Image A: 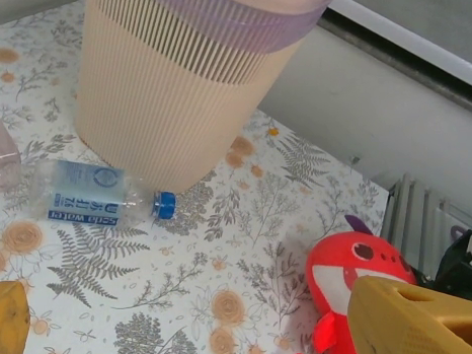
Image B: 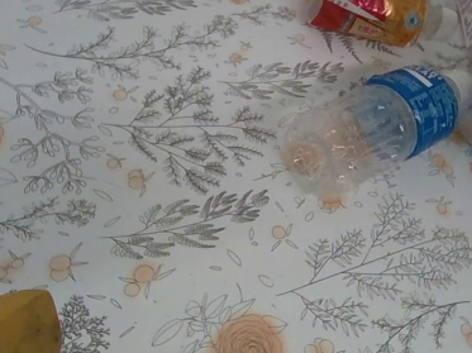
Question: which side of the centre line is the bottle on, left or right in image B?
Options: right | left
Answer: right

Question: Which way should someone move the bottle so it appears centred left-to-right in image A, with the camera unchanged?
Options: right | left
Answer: right

